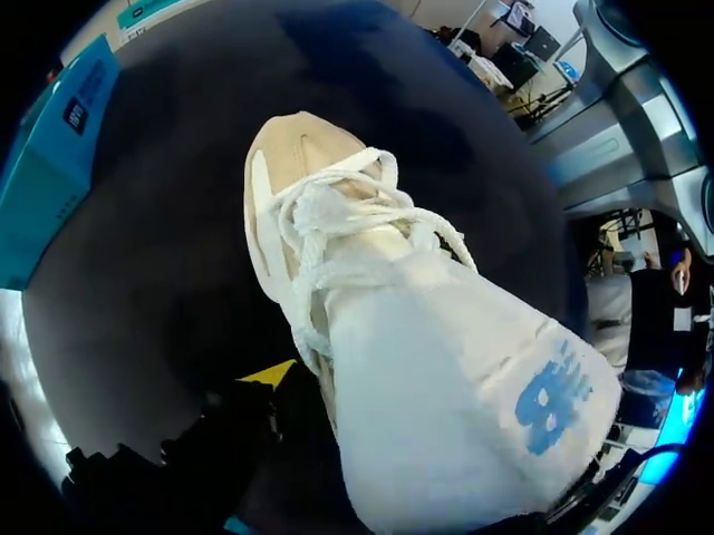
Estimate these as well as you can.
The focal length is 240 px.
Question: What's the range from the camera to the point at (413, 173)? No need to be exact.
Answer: Approximately 0.21 meters.

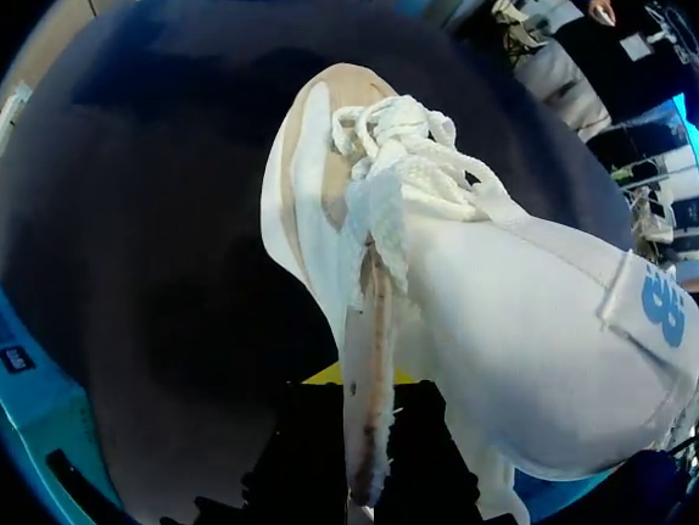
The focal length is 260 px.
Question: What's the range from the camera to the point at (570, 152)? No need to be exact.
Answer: Approximately 0.32 meters.

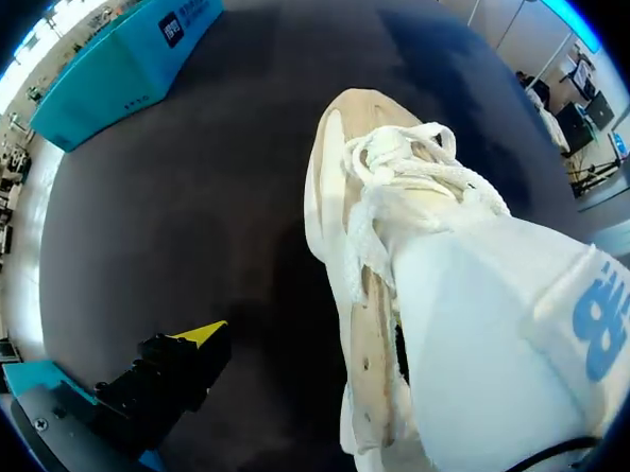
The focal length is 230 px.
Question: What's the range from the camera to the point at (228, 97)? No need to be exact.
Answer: Approximately 0.20 meters.

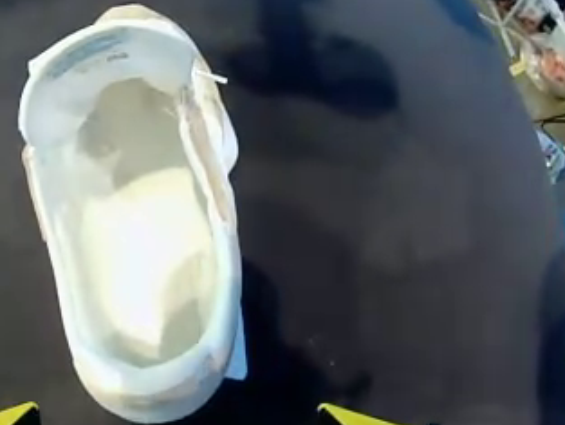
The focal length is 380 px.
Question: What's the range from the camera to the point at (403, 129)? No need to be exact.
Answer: Approximately 0.31 meters.

